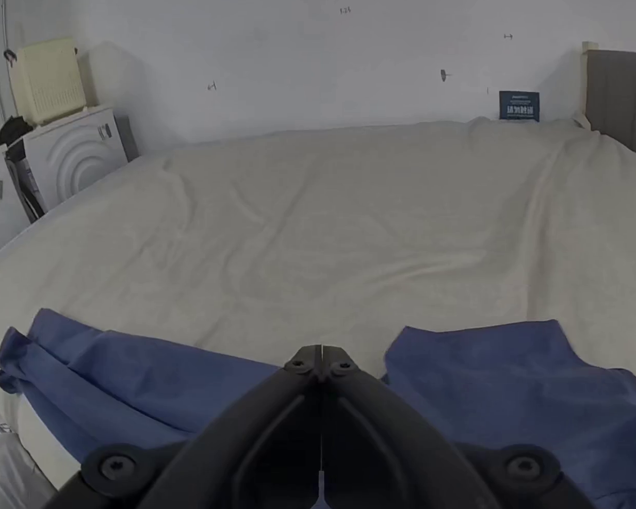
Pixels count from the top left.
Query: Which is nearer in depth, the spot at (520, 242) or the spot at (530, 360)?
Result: The spot at (530, 360).
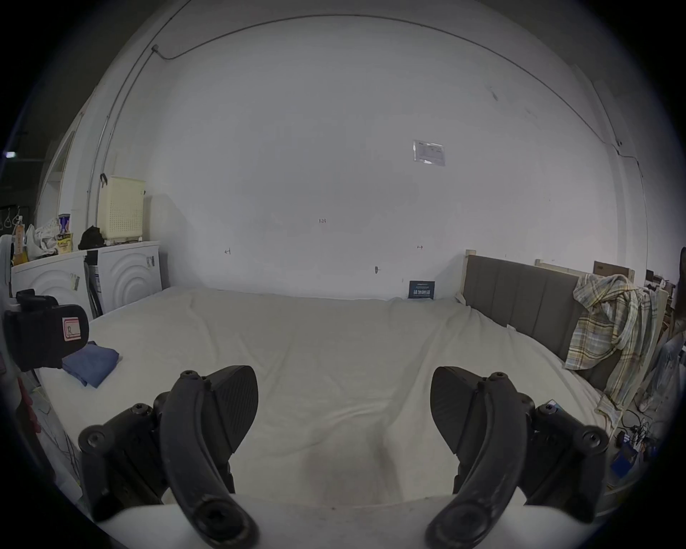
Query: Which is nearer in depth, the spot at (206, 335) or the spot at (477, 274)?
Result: The spot at (206, 335).
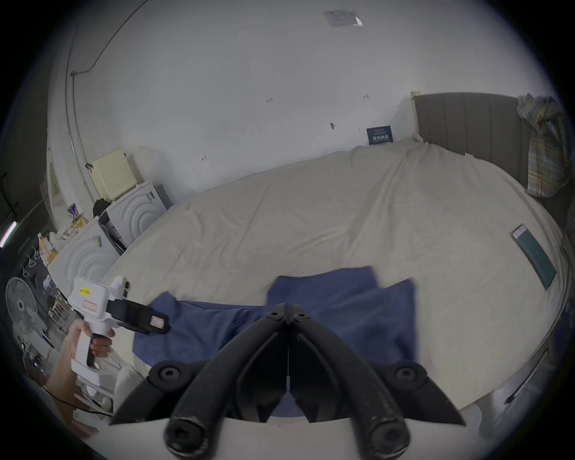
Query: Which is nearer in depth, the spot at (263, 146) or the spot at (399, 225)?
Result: The spot at (399, 225).
